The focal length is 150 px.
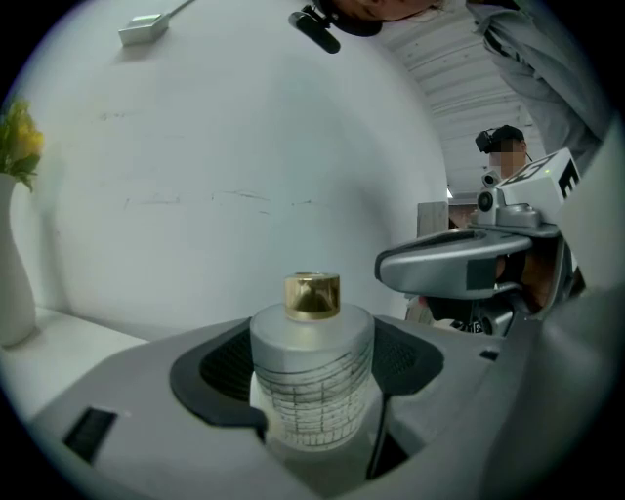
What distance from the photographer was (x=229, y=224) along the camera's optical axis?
0.199 meters

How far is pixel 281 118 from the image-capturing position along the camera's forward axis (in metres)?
0.227

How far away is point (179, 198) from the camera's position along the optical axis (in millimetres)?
159

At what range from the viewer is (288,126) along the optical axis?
23.7 cm

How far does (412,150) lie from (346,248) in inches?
26.76

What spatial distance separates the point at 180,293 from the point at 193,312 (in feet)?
0.113

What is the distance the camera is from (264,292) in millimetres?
232

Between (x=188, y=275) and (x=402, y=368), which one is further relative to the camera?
(x=188, y=275)

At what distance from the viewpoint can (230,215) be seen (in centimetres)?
19.9

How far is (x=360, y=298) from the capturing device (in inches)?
14.18

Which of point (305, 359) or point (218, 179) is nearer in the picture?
point (305, 359)

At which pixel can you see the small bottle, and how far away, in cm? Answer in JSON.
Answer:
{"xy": [312, 375], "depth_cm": 7.4}

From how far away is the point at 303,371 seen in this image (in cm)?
7.5

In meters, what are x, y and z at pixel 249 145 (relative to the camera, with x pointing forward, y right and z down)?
(0.205, -0.105, -0.172)

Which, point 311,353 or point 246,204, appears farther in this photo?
point 246,204

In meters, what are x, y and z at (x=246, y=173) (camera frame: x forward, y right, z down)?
(0.208, -0.105, -0.121)

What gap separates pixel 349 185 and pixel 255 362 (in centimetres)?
35.9

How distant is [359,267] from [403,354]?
289 mm
